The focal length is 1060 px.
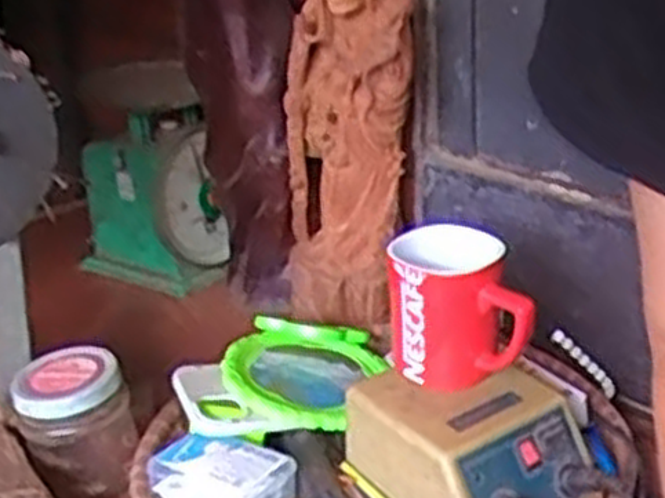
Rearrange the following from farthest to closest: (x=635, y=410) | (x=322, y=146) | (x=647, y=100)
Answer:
(x=322, y=146)
(x=635, y=410)
(x=647, y=100)

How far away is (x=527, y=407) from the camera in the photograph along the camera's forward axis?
68.4 centimetres

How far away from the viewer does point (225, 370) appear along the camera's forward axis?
0.771 meters

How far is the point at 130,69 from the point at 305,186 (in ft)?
0.874

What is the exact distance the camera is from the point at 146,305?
0.991 meters

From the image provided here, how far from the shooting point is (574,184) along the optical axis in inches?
32.15

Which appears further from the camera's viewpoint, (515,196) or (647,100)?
(515,196)

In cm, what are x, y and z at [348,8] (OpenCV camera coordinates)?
(1.2, -18.0, 79.6)

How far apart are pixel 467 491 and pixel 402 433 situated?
5.7 cm

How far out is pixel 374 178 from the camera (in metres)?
0.851

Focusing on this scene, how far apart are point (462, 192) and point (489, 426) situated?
0.265m

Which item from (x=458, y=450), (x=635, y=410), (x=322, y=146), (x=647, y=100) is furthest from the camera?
(x=322, y=146)

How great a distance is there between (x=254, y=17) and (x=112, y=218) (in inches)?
11.36

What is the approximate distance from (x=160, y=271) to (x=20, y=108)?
408 mm

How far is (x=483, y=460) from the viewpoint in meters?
0.654

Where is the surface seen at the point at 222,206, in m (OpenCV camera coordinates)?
(-0.101, -0.040, 0.991)

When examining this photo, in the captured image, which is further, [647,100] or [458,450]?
[458,450]

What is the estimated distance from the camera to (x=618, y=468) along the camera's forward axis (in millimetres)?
713

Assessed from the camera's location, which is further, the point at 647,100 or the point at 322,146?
the point at 322,146

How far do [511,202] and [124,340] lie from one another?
13.84 inches

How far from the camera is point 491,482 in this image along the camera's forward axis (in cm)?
65.2

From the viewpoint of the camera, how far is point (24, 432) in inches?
28.68

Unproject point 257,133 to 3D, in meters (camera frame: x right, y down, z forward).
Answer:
(-0.063, -0.097, 0.897)
